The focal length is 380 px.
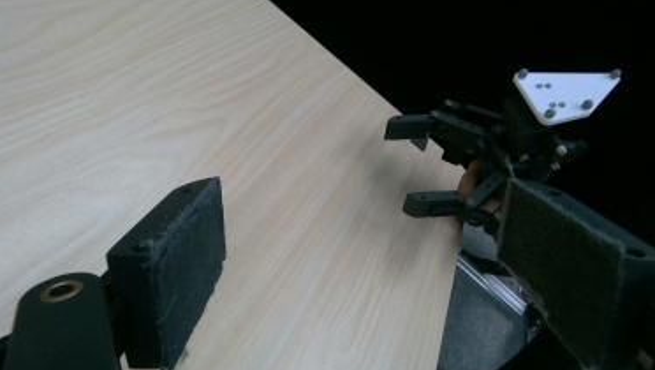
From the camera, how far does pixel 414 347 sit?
0.890ft

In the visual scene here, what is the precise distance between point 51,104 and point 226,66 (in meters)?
0.150

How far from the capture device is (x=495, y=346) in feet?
4.268

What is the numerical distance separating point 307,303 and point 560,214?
0.628 feet

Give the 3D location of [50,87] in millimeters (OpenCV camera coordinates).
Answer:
(-176, -62, 238)

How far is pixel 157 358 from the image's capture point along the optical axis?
0.224 ft

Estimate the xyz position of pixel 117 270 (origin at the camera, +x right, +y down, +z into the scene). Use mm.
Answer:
(-35, 14, 63)

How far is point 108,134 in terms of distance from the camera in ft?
0.788

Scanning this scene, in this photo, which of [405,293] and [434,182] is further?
[434,182]

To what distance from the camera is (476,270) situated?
1531mm

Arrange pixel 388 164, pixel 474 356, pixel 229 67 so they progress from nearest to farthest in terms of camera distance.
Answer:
pixel 229 67 → pixel 388 164 → pixel 474 356

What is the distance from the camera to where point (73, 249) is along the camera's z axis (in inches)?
7.54

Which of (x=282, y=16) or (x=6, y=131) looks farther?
(x=282, y=16)

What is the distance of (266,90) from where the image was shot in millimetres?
355

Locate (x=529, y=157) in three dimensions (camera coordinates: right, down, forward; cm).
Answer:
(15.5, -2.1, 29.2)

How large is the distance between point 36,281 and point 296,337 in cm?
13.6

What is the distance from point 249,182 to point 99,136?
0.099 metres

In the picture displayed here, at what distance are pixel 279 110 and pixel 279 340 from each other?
20.4 centimetres

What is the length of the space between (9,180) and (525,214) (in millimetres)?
235

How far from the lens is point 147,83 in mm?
282

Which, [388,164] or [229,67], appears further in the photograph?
[388,164]

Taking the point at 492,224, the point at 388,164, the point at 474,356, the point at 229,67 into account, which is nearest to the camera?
the point at 492,224

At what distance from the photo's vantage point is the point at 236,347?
20.7cm
